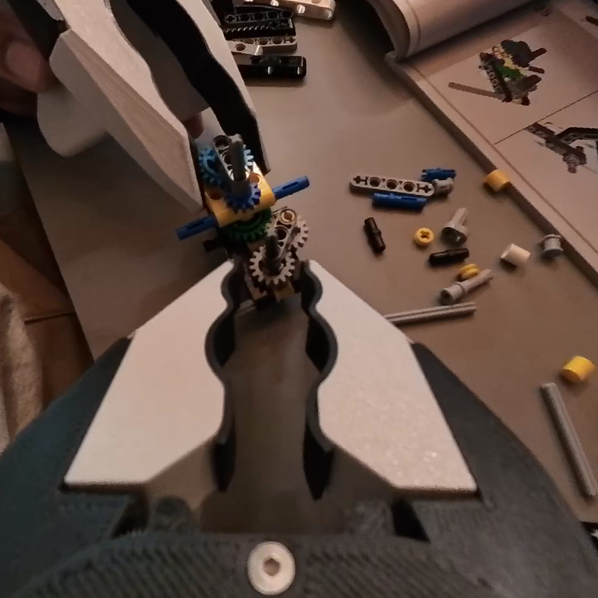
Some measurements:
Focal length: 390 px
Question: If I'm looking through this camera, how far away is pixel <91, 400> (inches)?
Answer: I'd say 3.0 in.

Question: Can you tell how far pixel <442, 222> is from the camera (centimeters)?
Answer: I'd estimate 18.6 cm.

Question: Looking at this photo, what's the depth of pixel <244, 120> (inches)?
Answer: It's about 6.4 in away.

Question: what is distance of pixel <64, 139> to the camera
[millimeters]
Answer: Approximately 144 mm.

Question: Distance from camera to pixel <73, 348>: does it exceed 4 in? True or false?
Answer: true

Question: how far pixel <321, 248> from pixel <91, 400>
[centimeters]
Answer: It's about 12.3 cm.

